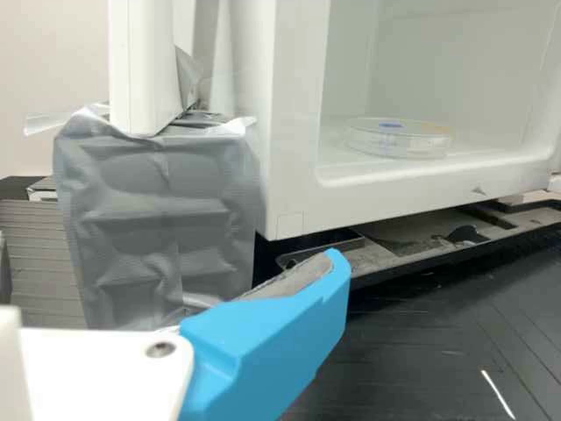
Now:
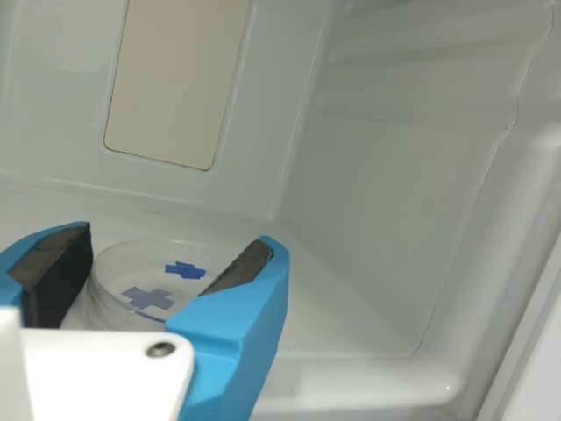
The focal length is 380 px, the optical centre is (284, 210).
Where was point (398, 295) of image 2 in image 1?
[503, 120]
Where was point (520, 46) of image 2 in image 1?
out of view
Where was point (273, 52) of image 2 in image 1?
out of view
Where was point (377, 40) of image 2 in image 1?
out of view
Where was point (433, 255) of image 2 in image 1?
[527, 87]
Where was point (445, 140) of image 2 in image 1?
[522, 14]
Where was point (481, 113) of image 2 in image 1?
out of view
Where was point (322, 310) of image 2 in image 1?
[458, 142]
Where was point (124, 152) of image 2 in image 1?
hidden
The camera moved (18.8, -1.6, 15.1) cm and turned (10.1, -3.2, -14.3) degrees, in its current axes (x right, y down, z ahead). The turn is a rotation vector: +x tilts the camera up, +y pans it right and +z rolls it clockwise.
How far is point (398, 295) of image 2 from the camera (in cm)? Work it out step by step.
Match in image 1: (503, 120)
Lens distortion: small
Without the rotation = (503, 120) rotated by (-10.1, 3.2, 14.3) degrees = (537, 246)
Shift in x = 537 - 398 = 139 px
Pixels from centre = 537 - 284 = 253 px
Depth = (focal length * move right - pixels from centre * move ahead) / shift = (380 * 18.8 - 253 * 15.1) / 139 = (7144 - 3820.3) / 139 = 3323.7 / 139 = 23.9 cm
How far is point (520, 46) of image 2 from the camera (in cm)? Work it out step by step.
Match in image 1: out of view, so can't triangulate
Depth by eye: about 19.9 cm
